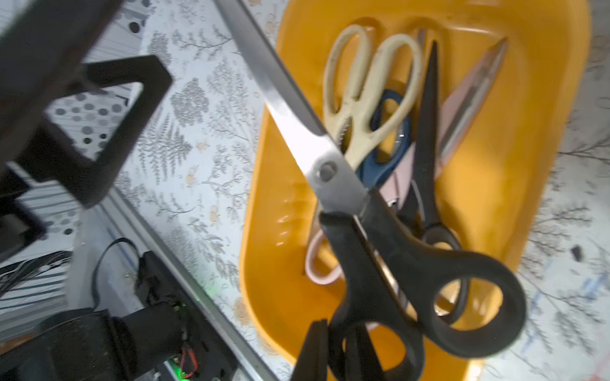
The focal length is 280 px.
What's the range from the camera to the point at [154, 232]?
about 0.418 meters
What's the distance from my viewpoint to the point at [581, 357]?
about 0.151 meters
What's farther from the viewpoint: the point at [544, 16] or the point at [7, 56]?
the point at [544, 16]
